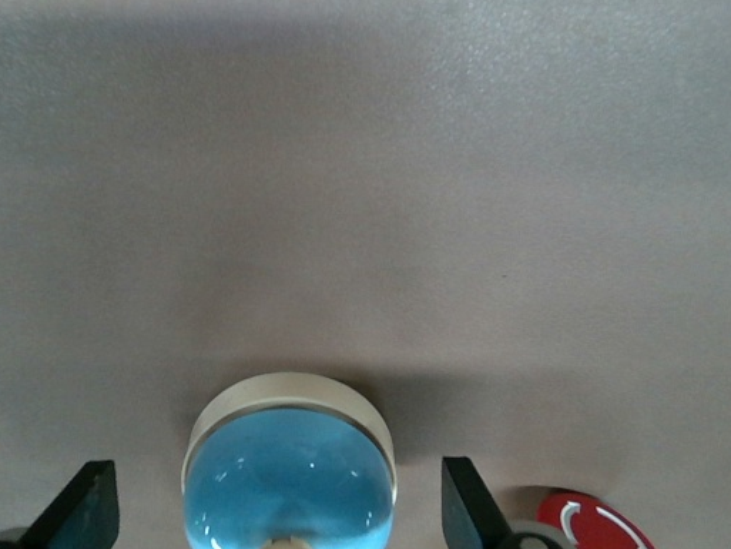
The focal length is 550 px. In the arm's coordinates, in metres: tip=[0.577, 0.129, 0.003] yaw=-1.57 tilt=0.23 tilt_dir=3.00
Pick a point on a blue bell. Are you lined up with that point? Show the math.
Blue bell: pixel (292, 492)
Spot straight below the gripper: (279, 468)
Gap right in the image ≈ 0.006 m
Gap up in the image ≈ 0.014 m, ignoring height (the point only appears below the landing spot because of the viewpoint)
Image right, in the arm's axes = (cos(yaw), sin(yaw)) = (cos(-1.57), sin(-1.57)) = (0.001, -1.000)
Image up, in the arm's axes = (-sin(yaw), cos(yaw)) = (1.000, 0.001)
Move = gap right × image right + gap up × image up = 0.006 × (0.001, -1.000) + 0.014 × (1.000, 0.001) = (0.014, -0.006) m
New position = tip + move = (0.577, 0.129) + (0.014, -0.006) = (0.591, 0.123) m
Distance to move = √(0.014² + (-0.006)²) = 0.015 m
Lined up (within 0.02 m)? 0.015 < 0.02, so yes
